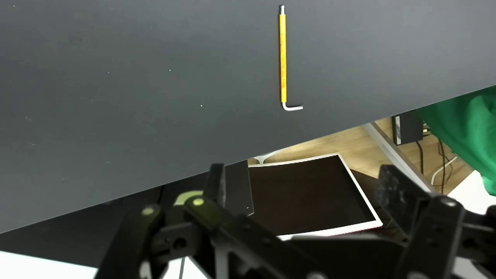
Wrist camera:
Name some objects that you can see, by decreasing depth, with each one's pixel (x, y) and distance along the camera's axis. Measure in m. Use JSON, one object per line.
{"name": "black box", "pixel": [407, 127], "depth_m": 1.363}
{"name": "green cloth", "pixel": [466, 123], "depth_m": 0.653}
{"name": "yellow hex key", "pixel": [282, 15], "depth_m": 0.392}

